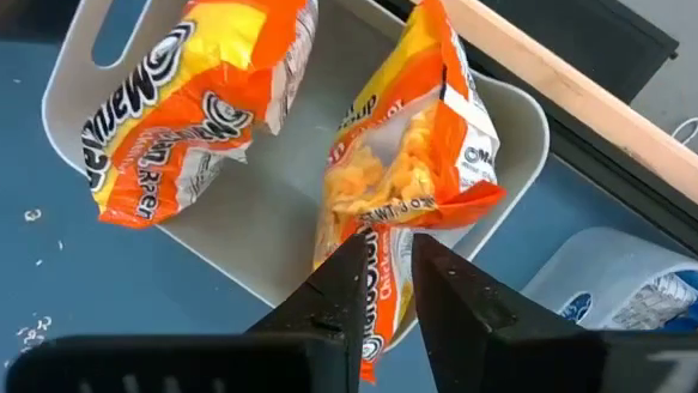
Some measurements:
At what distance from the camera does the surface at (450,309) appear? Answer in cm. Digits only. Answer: 7.5
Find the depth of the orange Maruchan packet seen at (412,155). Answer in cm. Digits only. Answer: 11.3
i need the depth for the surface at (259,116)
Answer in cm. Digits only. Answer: 12.3
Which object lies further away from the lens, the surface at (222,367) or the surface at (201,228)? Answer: surface at (201,228)
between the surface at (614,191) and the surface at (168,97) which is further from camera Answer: surface at (614,191)
